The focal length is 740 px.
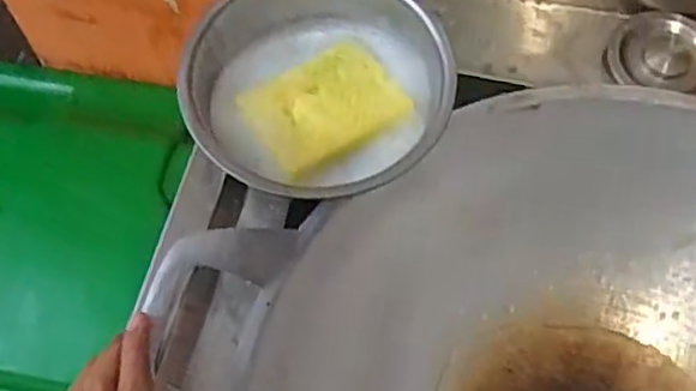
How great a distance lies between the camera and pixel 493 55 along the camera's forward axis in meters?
0.59

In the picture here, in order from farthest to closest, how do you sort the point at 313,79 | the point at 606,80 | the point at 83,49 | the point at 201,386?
the point at 83,49, the point at 606,80, the point at 313,79, the point at 201,386

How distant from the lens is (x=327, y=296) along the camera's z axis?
1.729ft

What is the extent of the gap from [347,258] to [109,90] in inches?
19.05

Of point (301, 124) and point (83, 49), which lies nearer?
point (301, 124)

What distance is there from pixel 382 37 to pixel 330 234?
0.486ft

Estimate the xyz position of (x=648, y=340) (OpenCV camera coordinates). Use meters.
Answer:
(0.246, 0.118, 0.608)

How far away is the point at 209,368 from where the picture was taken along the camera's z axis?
1.567ft

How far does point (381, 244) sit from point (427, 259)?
4.9 cm

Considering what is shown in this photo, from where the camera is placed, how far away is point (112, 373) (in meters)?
0.42

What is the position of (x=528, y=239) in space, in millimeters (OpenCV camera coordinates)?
(148, 36, 607)

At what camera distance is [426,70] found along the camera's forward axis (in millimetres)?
516

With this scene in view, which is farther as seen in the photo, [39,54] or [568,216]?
[39,54]

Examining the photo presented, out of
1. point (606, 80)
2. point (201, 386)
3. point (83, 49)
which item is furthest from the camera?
point (83, 49)

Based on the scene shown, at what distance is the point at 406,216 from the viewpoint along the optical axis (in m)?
0.56

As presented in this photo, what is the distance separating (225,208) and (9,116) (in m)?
0.41

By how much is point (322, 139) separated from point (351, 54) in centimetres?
7.6

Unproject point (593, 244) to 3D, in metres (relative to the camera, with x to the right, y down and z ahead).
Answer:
(0.202, 0.040, 0.610)

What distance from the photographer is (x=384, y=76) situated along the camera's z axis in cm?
52.0

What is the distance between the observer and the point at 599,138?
0.58m

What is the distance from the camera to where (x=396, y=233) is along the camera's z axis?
55.9 cm

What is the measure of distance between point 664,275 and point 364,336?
0.833 ft
